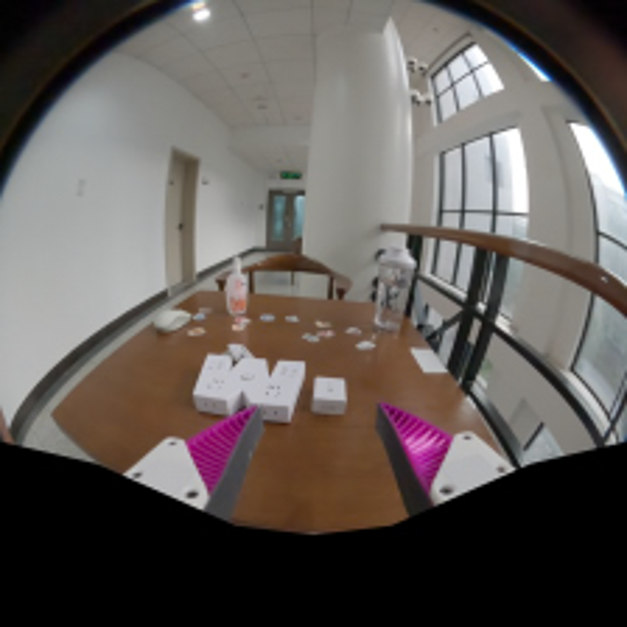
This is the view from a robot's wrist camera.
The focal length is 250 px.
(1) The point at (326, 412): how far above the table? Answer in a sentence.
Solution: The point at (326, 412) is 0.000 m above the table.
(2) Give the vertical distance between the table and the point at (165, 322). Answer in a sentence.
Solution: Relative to the table, the height of the point at (165, 322) is 0.027 m.
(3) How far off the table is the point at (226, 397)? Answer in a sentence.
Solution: The point at (226, 397) is 0.034 m above the table.
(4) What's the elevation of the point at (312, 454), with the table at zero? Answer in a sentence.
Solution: The point at (312, 454) is 0.000 m above the table.
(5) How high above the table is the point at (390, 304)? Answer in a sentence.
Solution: Measured up from the table, the point at (390, 304) is at 0.073 m.
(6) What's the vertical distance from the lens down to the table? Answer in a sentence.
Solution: The camera is 0.244 m above the table.
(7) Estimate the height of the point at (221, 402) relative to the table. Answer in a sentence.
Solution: The point at (221, 402) is 0.028 m above the table.
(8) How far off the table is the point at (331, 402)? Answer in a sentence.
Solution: Relative to the table, the height of the point at (331, 402) is 0.022 m.
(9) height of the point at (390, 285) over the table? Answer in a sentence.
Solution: Measured up from the table, the point at (390, 285) is at 0.120 m.
